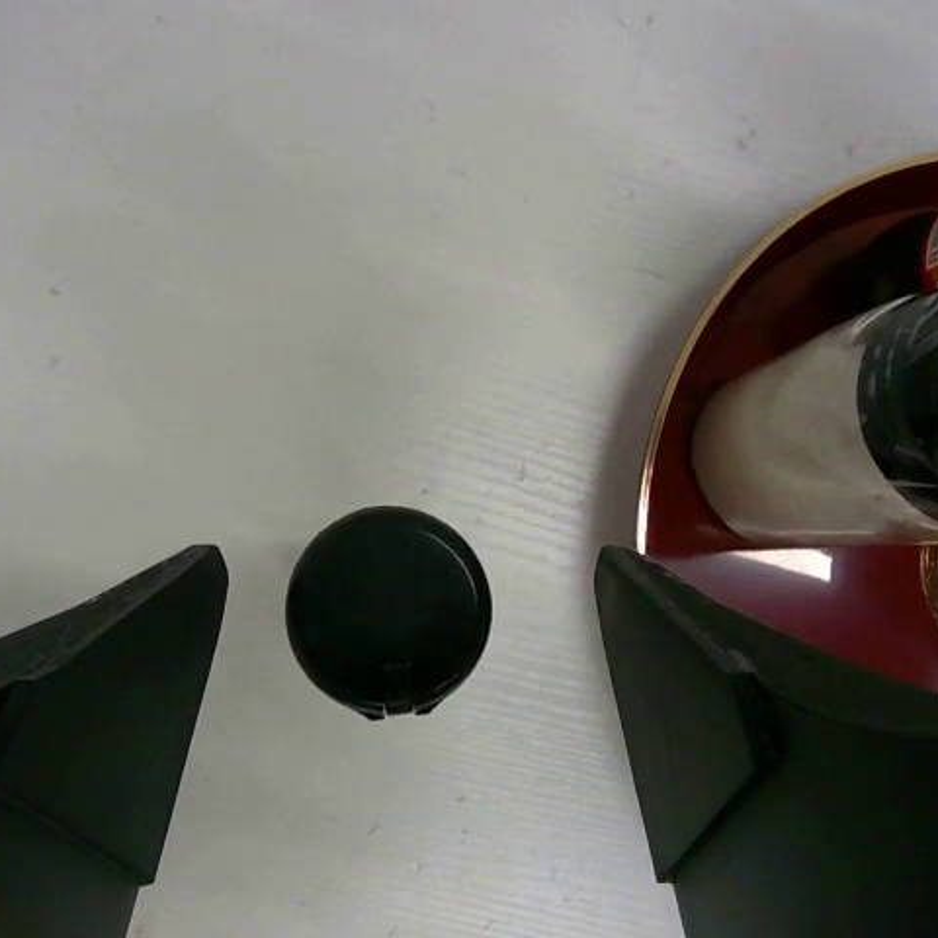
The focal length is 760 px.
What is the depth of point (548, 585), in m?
0.259
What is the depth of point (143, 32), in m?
0.265
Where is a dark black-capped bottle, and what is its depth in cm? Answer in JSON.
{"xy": [917, 425], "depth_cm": 16.5}
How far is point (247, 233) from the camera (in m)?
0.261
